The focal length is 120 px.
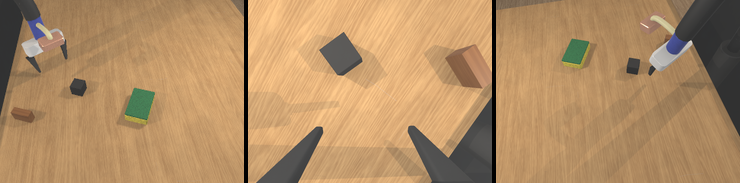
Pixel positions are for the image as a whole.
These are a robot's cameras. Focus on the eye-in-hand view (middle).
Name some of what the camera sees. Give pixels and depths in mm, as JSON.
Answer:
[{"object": "cube", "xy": [341, 54], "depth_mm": 154}, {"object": "block", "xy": [470, 67], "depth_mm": 166}]

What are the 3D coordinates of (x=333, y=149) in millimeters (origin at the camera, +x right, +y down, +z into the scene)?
(-65, 103, 211)

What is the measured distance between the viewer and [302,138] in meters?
0.206

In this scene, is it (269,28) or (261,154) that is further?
(261,154)

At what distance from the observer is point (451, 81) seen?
20.4cm

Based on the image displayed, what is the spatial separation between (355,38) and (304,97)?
0.129m

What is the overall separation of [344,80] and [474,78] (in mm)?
197

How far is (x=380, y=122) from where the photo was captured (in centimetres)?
20.8

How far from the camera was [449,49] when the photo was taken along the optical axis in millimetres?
197

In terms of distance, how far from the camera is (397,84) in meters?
0.201

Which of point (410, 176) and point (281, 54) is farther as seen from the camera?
point (410, 176)

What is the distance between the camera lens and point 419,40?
194 mm

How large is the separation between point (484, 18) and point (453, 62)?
92 mm

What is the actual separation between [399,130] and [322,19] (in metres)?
0.225

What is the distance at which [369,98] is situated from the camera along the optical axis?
202mm

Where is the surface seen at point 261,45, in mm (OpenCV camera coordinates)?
(-172, -72, 186)

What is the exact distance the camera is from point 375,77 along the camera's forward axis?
198 millimetres
